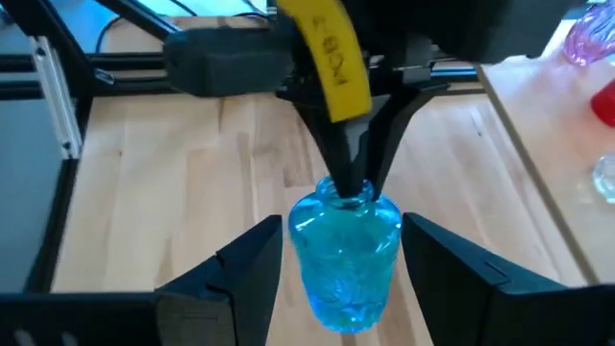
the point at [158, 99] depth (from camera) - 49 cm
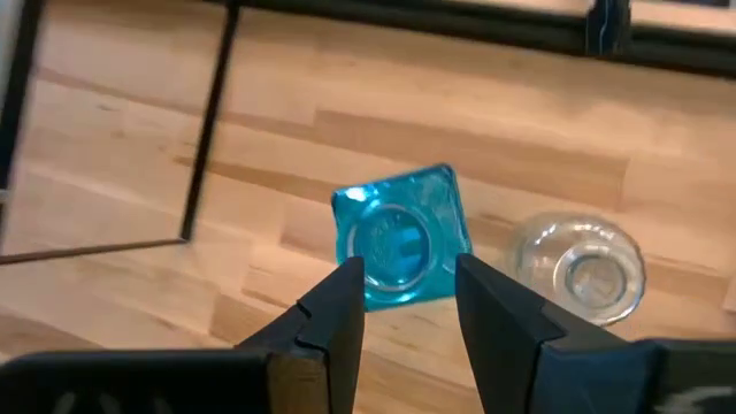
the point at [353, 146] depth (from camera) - 29 cm
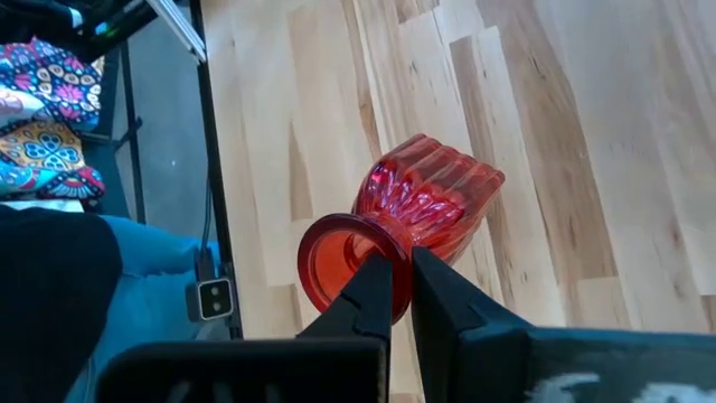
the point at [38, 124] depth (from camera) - 169 cm
